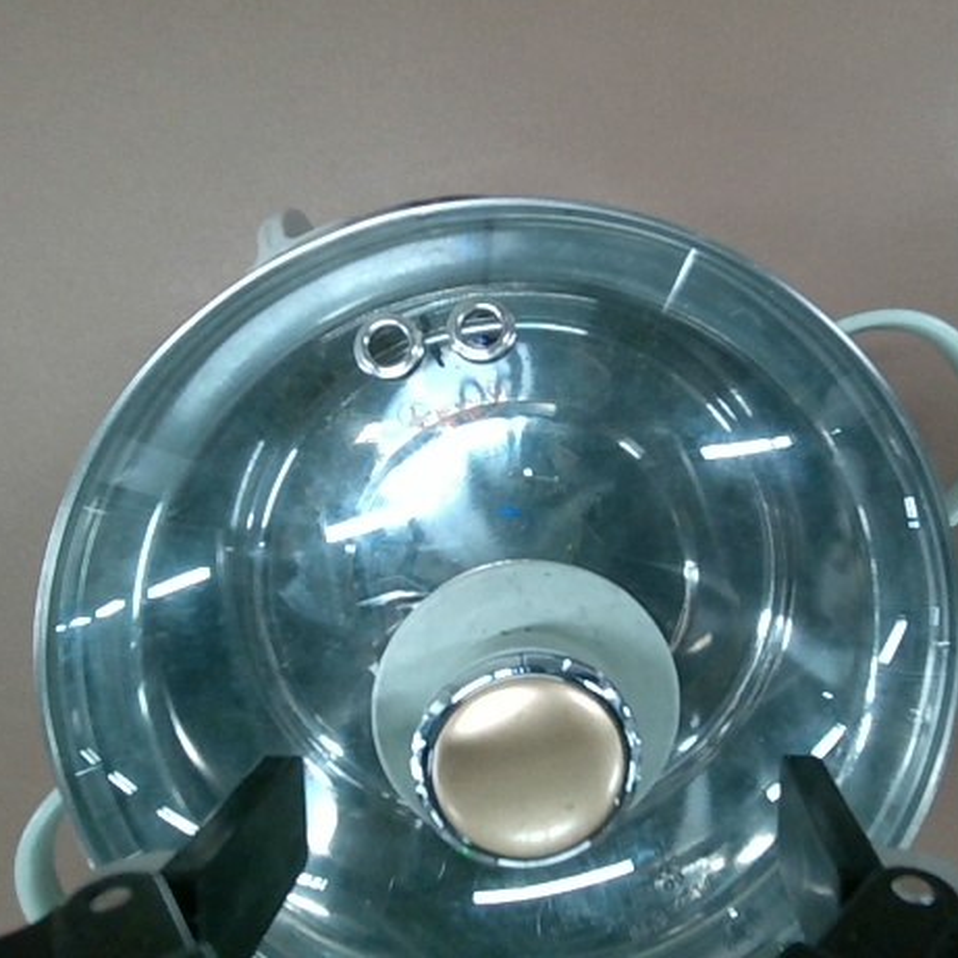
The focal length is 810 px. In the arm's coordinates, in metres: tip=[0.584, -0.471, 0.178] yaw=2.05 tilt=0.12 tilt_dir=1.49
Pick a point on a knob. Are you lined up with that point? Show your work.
Knob: pixel (526, 769)
Spot straight below the gripper: (544, 772)
Error right in the picture ≈ -0.003 m
Error up in the picture ≈ 0.004 m
Picture right, in the arm's axes = (cos(yaw), sin(yaw)) = (cos(2.05), sin(2.05)) = (-0.461, 0.887)
Picture up, in the arm's axes = (-sin(yaw), cos(yaw)) = (-0.887, -0.461)
Move = error right · picture right + error up · picture up = -0.003 · (-0.461, 0.887) + 0.004 · (-0.887, -0.461) = (-0.002, -0.005) m
Target = tip + move = (0.584, -0.471) + (-0.002, -0.005) = (0.582, -0.476) m
Length of the move = √((-0.002)² + (-0.005)²) = 0.005 m
Lined up (within 0.02 m)? 0.005 < 0.02, so yes
